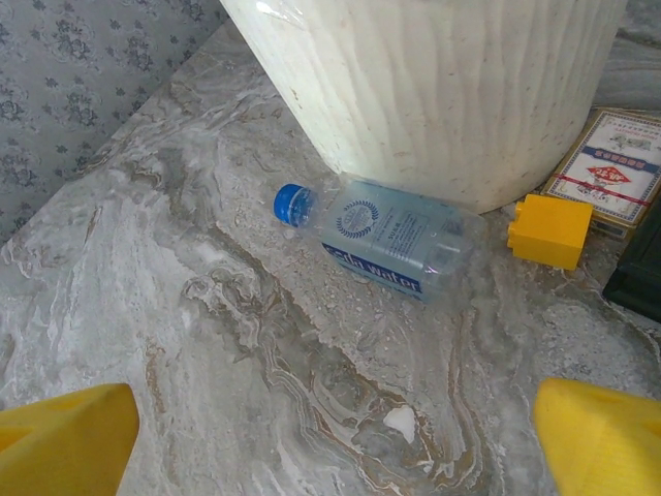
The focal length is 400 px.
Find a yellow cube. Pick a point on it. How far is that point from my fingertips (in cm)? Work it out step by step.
Where the fingertips would meet: pixel (336, 401), depth ≈ 9.3 cm
Yellow cube: pixel (549, 229), depth ≈ 24.5 cm
Forward = object depth - fingertip depth = 24.5 - 9.3 = 15.2 cm
Right of the fingertips ≈ 13.2 cm
Down from the fingertips ≈ -4.7 cm
Straight-line distance = √(forward² + right² + down²) = √(15.2² + 13.2² + (-4.7)²) = 20.7 cm
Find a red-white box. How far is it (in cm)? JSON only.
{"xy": [609, 171], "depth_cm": 26.4}
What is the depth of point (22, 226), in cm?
55.2
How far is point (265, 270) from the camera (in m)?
0.343
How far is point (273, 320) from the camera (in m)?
0.316
